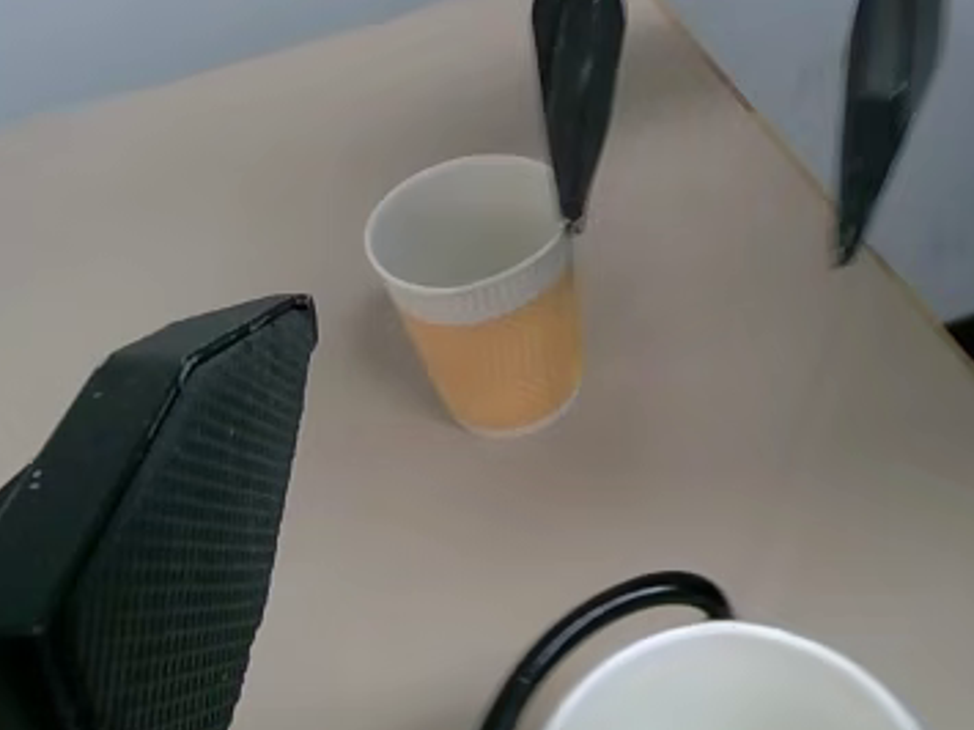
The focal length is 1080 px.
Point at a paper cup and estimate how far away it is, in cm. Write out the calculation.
Position in the image: (445, 231)
Opposite edges: (444, 166), (525, 431)
Span in pixels = sqrt((525 - 444)**2 + (431 - 166)**2) = 277 px
True span ~ 10.0 cm
Depth = focal length * true span / span in pixels = 1080 * 10.0 / 277 = 39.0 cm
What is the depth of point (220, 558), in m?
0.079
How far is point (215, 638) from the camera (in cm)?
7.8
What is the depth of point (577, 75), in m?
0.199
